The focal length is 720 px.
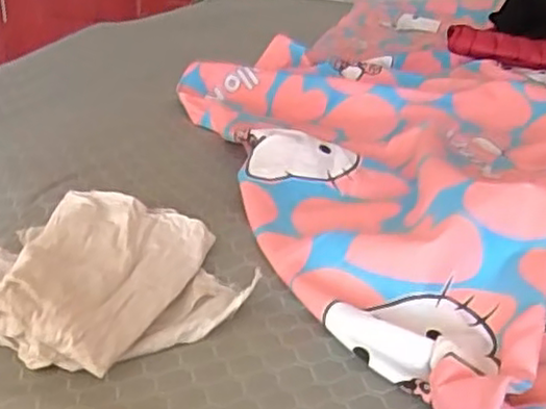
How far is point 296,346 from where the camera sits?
630 mm

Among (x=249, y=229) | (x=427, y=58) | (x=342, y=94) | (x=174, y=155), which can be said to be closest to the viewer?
(x=249, y=229)

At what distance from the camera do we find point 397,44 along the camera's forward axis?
1659mm

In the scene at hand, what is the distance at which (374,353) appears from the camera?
597mm

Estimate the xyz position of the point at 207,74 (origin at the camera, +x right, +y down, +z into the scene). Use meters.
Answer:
(-0.110, -0.221, 1.216)

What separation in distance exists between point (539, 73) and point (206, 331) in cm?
91.1

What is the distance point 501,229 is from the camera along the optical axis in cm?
66.0

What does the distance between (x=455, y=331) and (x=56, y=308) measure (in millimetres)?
335

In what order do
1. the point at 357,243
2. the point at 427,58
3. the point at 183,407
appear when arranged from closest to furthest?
the point at 183,407
the point at 357,243
the point at 427,58

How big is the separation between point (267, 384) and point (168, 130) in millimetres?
601

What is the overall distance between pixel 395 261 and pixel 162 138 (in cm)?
50.8

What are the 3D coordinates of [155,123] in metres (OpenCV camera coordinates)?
(-0.185, -0.129, 1.142)

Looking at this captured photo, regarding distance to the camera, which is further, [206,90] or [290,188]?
[206,90]

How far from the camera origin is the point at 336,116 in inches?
44.29

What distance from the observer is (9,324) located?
60.1 centimetres

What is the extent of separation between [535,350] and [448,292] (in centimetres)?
11.0

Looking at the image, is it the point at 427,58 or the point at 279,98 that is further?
the point at 427,58

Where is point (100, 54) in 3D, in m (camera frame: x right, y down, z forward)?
(-0.391, -0.341, 1.636)

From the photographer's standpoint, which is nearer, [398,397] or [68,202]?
[398,397]

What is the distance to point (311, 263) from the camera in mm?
696

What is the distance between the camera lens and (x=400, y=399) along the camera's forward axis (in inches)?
22.60

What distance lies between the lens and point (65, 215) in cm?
73.3

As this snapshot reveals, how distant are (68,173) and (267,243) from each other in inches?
12.14
